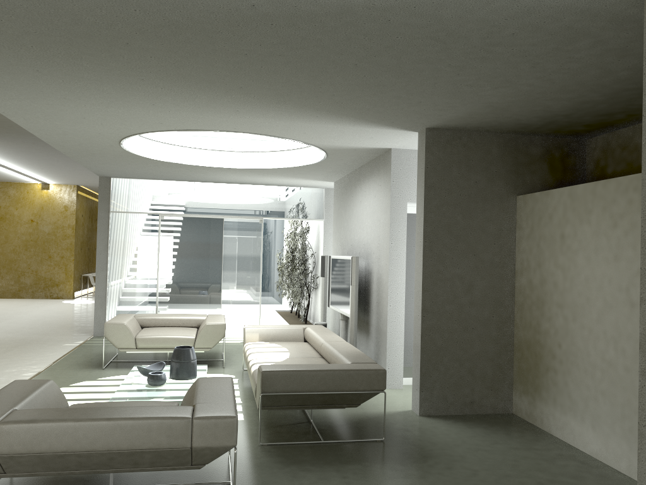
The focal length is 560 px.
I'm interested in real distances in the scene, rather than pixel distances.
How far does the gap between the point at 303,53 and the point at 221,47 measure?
0.49 metres

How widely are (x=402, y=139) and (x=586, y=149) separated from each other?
5.98ft

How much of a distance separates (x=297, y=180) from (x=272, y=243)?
6.95 m

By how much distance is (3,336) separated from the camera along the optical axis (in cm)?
912

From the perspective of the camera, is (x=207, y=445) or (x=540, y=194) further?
(x=540, y=194)

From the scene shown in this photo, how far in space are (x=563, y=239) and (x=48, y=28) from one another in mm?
4050

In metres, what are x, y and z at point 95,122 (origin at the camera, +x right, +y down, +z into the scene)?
(-2.20, -1.16, 5.42)

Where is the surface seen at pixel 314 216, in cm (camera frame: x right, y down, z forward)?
(-15, -48, 1018)

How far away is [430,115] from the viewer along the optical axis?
4808 millimetres

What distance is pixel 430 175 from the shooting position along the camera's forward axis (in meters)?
5.28

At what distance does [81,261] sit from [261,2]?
52.3 feet

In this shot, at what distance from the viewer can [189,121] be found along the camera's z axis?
5.28 meters

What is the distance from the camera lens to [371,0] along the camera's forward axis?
8.78 ft

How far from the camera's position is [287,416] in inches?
200

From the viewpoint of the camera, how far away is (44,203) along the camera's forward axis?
16.0 metres

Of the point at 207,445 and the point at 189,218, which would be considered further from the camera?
the point at 189,218

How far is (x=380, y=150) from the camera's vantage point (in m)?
6.48

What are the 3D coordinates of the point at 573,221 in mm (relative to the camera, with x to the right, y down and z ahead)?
(2046, -172, 4564)

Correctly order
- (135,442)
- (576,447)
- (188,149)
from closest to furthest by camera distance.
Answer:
(135,442) → (576,447) → (188,149)

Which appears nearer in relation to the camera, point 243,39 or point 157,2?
point 157,2

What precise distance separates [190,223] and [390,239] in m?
4.62

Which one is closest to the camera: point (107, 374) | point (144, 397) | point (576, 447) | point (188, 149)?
point (576, 447)

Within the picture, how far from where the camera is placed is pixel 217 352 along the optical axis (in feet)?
27.1
